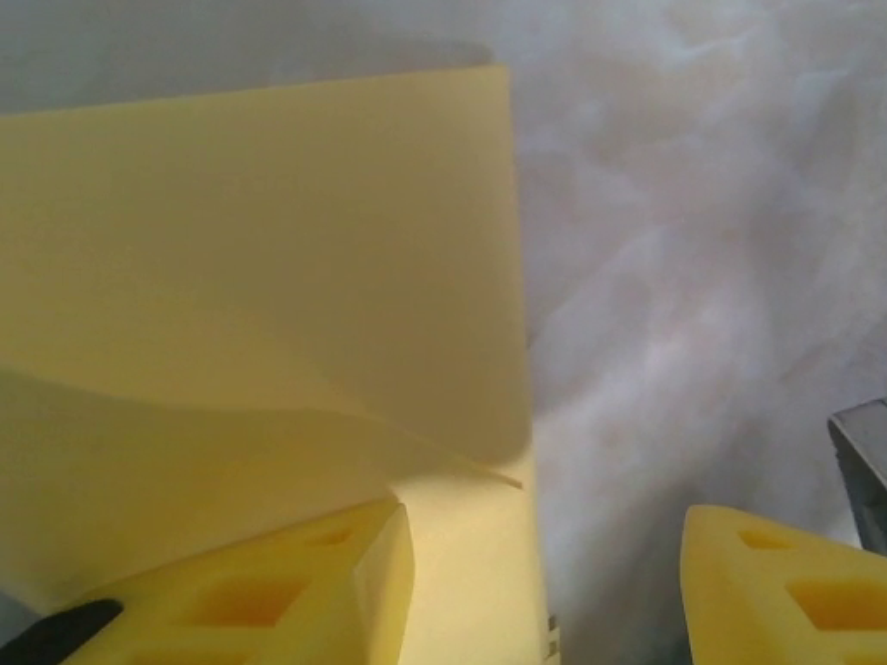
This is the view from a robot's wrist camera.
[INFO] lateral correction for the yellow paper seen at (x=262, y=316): left 3.1 centimeters
